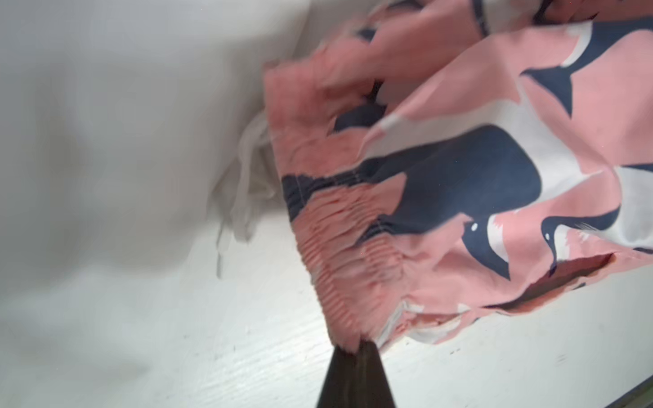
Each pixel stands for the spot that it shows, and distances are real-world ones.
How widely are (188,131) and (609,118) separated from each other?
23.6cm

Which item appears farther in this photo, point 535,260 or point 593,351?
point 593,351

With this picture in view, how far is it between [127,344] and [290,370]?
9.5 cm

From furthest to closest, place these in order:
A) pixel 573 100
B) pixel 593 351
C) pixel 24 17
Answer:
pixel 593 351
pixel 24 17
pixel 573 100

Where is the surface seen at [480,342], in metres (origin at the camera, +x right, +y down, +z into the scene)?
(0.133, 0.111, 0.252)

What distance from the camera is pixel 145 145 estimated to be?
0.189 meters

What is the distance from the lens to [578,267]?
0.176 meters

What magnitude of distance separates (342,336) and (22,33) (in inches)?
8.61

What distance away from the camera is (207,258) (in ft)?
0.649

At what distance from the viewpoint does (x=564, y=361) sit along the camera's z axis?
27.8 cm

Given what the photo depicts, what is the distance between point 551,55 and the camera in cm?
13.0

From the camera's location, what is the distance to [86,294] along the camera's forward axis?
18.4 cm

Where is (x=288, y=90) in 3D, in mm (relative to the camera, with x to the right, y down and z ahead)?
(-19, -56, 159)

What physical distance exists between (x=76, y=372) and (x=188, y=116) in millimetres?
143

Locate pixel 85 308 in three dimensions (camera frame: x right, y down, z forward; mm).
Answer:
(-128, 52, 184)

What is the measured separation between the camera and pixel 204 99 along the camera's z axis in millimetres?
196

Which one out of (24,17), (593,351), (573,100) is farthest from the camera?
(593,351)

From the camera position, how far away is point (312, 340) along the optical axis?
8.47 inches

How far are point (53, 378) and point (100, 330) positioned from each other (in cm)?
2.8

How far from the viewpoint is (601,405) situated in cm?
29.2

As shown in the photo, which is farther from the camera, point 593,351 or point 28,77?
point 593,351

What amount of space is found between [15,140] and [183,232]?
0.091 metres

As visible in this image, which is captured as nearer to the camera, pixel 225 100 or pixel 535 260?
pixel 535 260
